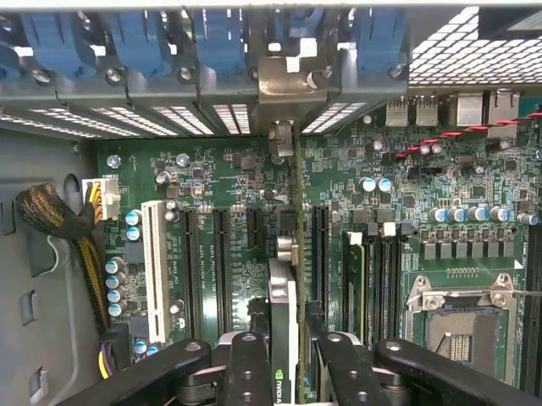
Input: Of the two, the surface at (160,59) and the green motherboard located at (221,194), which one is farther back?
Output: green motherboard located at (221,194)
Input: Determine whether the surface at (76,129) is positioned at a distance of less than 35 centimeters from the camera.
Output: Yes
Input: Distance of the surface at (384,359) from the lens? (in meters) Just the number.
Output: 0.094
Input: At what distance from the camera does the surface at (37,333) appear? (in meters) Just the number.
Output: 0.157
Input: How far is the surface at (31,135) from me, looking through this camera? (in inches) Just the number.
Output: 6.1
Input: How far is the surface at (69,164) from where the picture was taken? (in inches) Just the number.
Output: 7.3
